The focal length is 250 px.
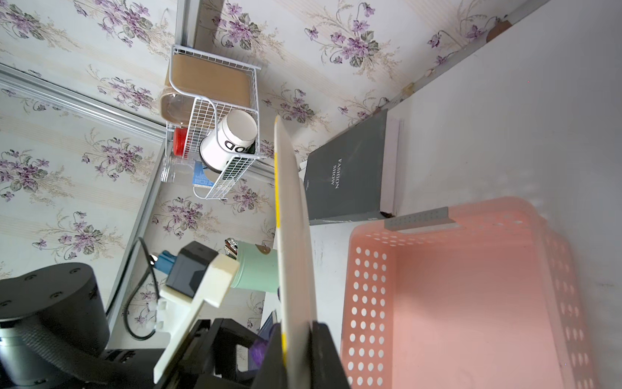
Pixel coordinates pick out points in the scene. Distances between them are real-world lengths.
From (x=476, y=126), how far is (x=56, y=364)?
464mm

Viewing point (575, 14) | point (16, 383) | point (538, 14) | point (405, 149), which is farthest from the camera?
point (405, 149)

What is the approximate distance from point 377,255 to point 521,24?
0.33 metres

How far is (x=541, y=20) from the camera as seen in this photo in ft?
1.02

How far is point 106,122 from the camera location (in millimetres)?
679

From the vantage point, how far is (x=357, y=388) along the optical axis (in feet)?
1.02

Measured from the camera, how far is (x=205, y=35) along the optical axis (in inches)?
18.27

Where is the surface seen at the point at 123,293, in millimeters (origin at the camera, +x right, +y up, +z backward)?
(-480, -236, -609)

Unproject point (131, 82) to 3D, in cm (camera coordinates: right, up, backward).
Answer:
(-44.5, 25.8, -58.9)

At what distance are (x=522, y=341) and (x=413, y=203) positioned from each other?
190 mm

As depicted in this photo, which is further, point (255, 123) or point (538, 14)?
point (255, 123)

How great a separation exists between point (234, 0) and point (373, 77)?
27.8 centimetres

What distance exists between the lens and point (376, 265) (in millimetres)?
369

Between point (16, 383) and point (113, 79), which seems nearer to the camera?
point (16, 383)

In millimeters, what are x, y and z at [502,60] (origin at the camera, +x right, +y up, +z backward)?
(245, 161, -338)

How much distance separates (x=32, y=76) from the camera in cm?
58.4

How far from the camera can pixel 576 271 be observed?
229 mm

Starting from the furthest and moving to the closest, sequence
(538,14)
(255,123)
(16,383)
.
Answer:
(255,123)
(538,14)
(16,383)

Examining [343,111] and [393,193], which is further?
[343,111]

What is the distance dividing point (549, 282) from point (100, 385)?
1.037 ft

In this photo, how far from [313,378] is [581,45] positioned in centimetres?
38.8

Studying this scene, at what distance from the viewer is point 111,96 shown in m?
0.64

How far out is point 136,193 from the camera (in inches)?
27.14
